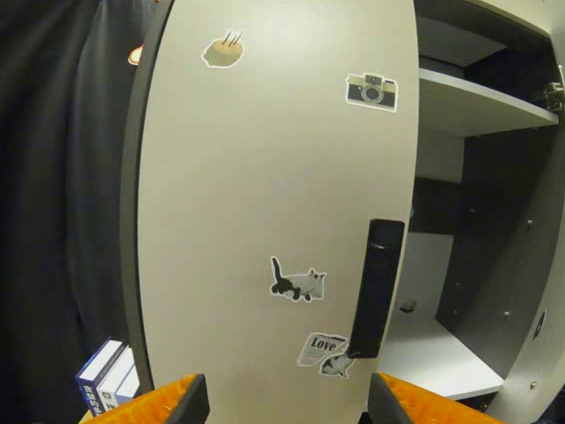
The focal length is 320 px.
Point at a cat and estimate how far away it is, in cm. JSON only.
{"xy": [299, 286], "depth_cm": 27.8}
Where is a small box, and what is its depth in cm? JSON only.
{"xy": [100, 363], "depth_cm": 41.1}
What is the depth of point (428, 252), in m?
0.574
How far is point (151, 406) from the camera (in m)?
0.101
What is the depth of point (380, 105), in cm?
24.7
